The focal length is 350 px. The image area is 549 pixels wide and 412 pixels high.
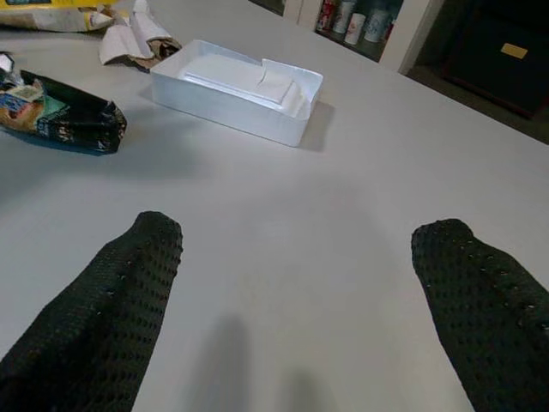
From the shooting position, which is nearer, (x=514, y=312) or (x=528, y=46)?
(x=514, y=312)

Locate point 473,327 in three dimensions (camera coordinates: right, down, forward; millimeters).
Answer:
(42, 27, 72)

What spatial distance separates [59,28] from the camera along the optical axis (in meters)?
0.400

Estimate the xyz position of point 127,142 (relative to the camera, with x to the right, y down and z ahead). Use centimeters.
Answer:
(-11.9, -4.7, 27.8)

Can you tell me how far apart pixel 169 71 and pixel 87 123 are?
10.5 centimetres

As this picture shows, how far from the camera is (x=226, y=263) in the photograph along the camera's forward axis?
0.685 feet

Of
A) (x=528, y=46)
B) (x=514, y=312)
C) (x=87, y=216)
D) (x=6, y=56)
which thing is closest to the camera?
(x=514, y=312)

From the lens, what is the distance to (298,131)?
1.033 feet

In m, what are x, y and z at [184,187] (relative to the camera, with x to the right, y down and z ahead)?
(-0.065, -0.010, 0.252)

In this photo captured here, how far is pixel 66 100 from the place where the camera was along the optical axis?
25.3 cm

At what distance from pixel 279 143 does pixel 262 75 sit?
0.268ft

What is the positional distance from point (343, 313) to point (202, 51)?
319 mm

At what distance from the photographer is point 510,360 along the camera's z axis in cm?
6.2

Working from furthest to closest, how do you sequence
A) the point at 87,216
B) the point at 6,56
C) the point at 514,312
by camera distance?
the point at 6,56, the point at 87,216, the point at 514,312

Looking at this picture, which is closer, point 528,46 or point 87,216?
point 87,216

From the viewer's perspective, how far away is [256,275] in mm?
206

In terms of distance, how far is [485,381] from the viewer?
0.224ft

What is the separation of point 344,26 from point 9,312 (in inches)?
46.06

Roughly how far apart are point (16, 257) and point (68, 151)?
0.328 feet

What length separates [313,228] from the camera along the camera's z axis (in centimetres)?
24.7

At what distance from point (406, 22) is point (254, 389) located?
1001 millimetres

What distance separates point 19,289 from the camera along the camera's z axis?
6.72 inches
